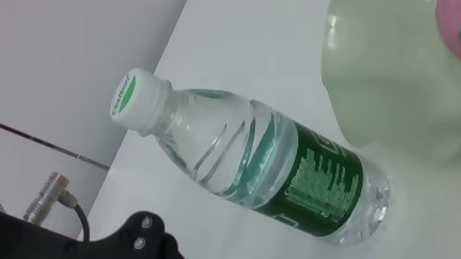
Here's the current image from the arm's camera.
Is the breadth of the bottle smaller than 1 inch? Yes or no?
no
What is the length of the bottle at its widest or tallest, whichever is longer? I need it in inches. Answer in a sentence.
The longest side of the bottle is approximately 7.1 inches.
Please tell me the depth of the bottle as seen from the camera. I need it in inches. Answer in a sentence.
The bottle has a depth from the camera of 16.1 inches.
